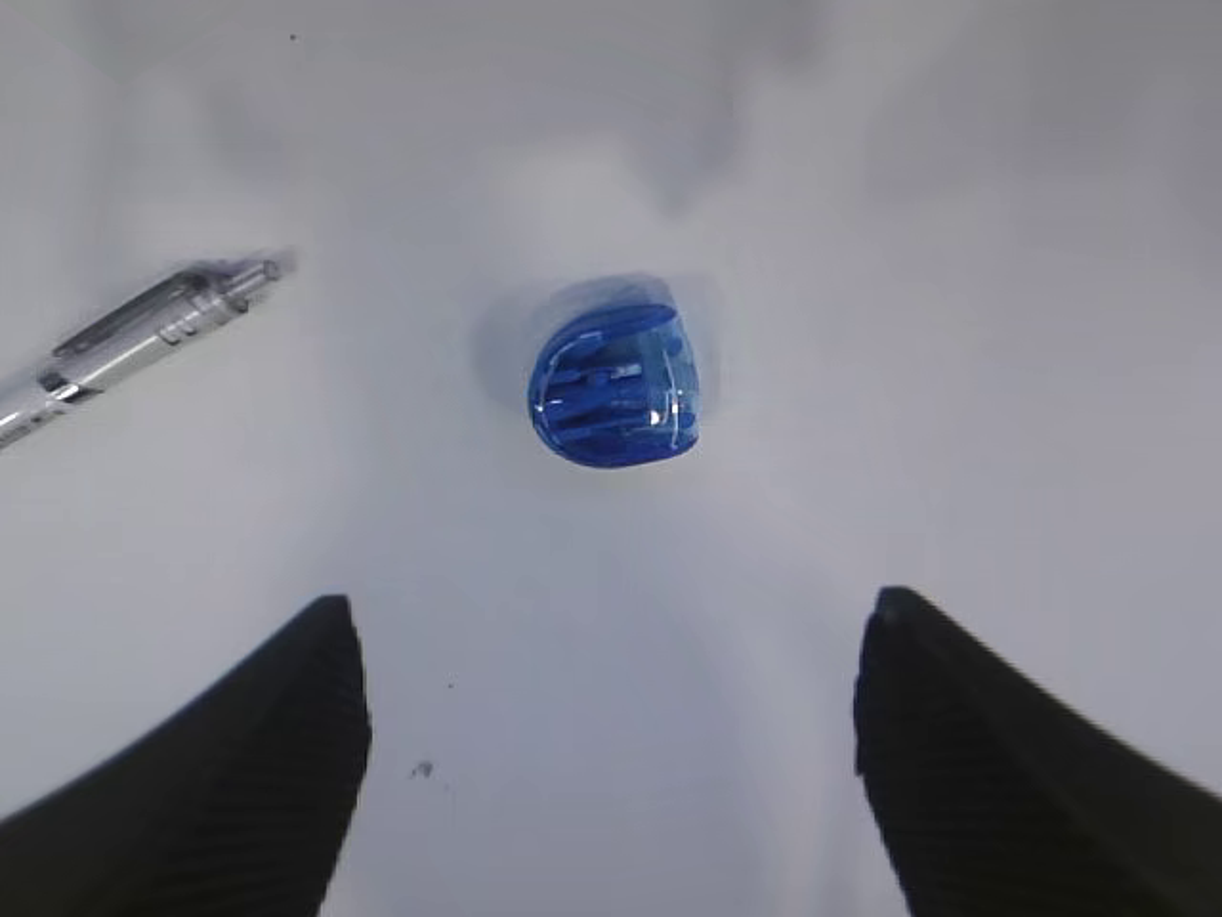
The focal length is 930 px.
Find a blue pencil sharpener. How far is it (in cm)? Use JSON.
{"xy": [615, 392], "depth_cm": 22.2}
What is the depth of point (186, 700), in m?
0.267
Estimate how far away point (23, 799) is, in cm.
27.7
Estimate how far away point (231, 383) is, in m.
0.238
